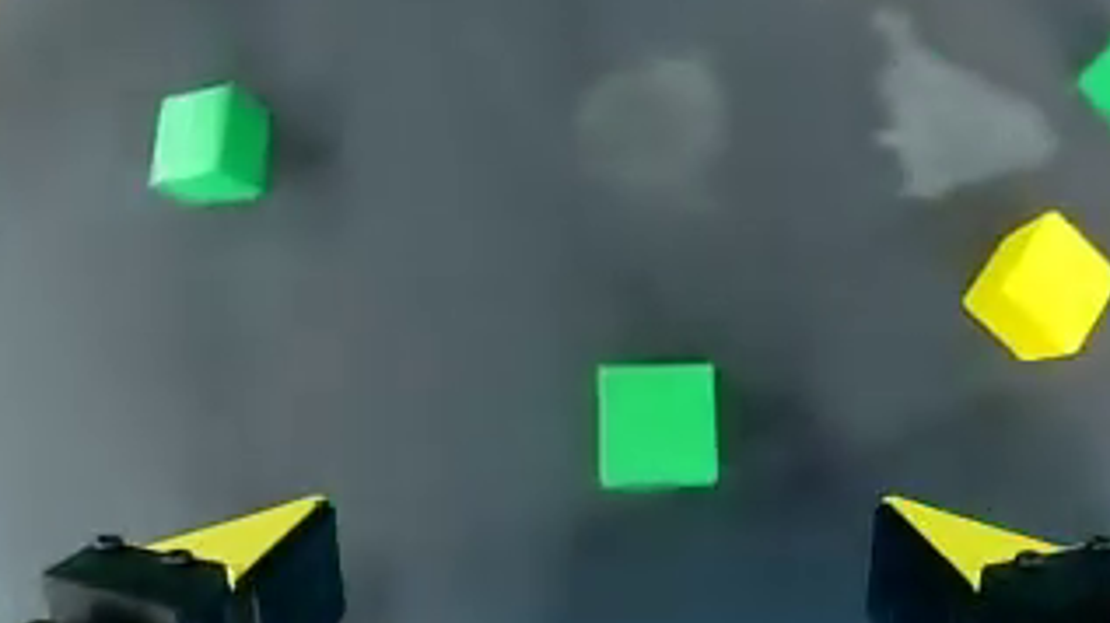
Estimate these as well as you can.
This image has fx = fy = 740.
Operator: Quick one: depth of the green cube located at <660, 407>, in inches? A rough figure will do.
Robot: approximately 7 inches
Operator: For a 0.7 inches opening, is the green cube located at <660, 407> narrow enough? (yes/no)
Robot: no
